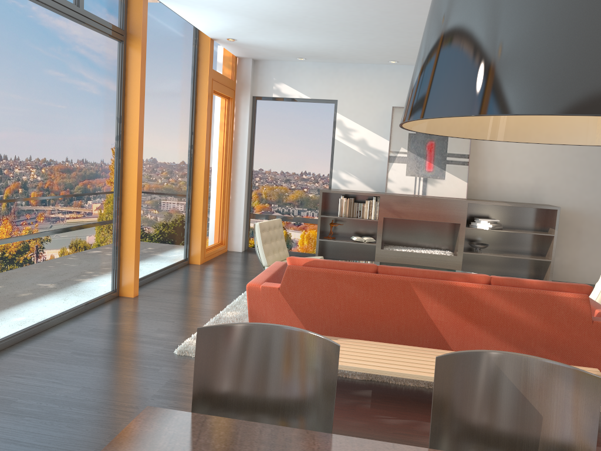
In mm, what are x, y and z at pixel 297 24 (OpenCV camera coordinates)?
(-31, -2308, 6114)

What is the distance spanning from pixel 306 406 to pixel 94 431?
1.69m

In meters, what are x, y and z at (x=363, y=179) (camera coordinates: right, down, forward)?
(1.00, -0.66, 8.35)

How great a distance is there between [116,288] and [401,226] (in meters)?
4.11

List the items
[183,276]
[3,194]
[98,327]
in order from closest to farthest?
[3,194], [98,327], [183,276]

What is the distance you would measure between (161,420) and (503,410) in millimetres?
1079

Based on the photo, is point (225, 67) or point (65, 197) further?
point (225, 67)

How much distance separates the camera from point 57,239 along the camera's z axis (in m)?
4.47

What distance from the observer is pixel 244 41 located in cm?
717

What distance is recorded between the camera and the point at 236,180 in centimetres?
858

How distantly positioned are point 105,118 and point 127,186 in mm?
733

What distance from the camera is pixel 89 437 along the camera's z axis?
110 inches

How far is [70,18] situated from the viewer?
172 inches

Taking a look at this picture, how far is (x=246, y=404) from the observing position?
1782 millimetres

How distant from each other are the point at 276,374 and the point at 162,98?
513cm

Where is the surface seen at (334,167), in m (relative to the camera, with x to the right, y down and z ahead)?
(0.55, -0.86, 8.42)

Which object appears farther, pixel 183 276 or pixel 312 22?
pixel 183 276

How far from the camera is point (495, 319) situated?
3510 mm

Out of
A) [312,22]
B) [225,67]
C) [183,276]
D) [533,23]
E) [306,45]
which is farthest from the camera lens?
[225,67]

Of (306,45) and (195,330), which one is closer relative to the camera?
(195,330)

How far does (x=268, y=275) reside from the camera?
4.09 metres

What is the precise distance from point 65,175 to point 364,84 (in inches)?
201

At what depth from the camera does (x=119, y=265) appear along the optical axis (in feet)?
18.0
